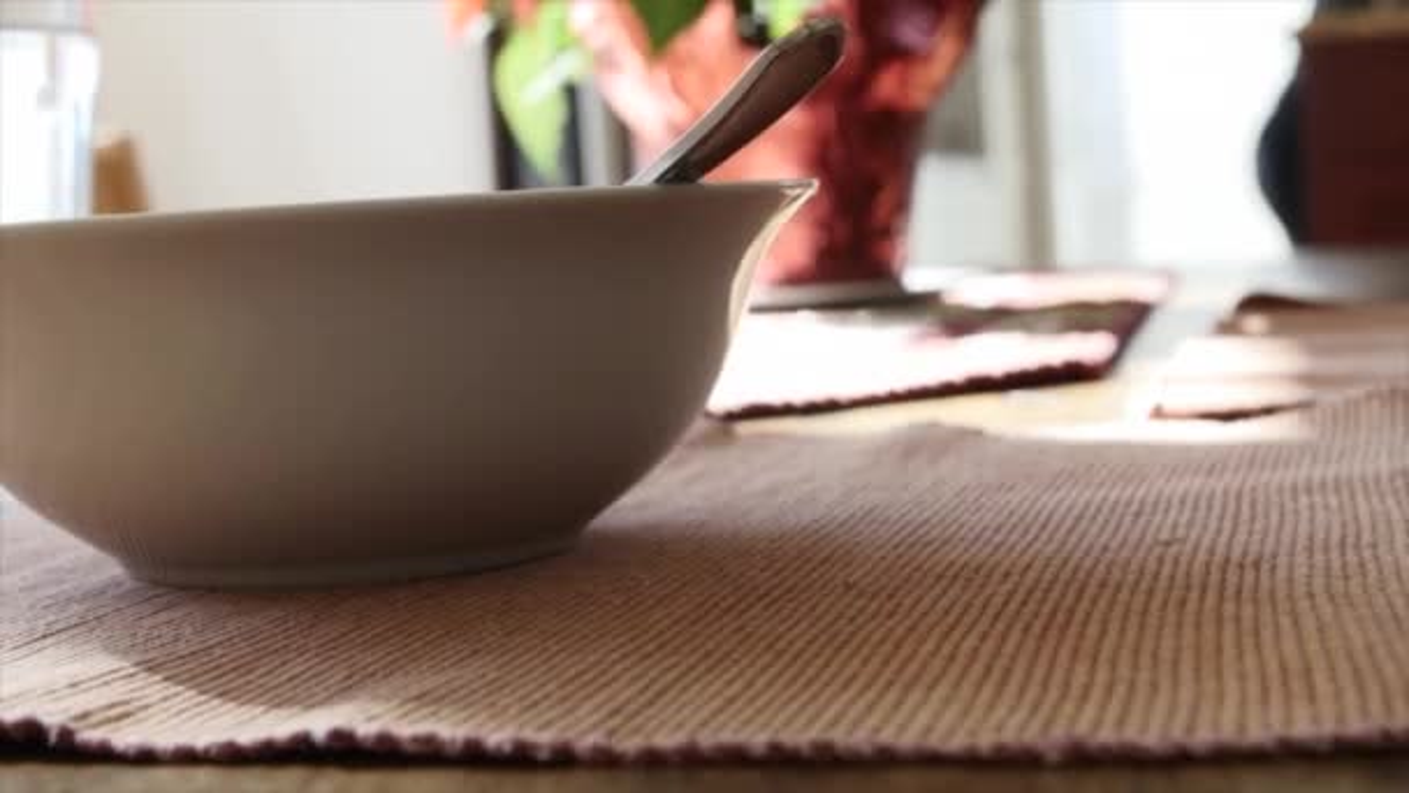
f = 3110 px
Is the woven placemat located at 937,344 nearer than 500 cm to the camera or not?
yes
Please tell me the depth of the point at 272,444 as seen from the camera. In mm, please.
1245 mm
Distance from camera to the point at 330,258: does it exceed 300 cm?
no
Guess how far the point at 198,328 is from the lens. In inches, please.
48.2 in
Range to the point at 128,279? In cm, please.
121.5 cm
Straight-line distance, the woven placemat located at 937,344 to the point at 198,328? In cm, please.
89.8 cm
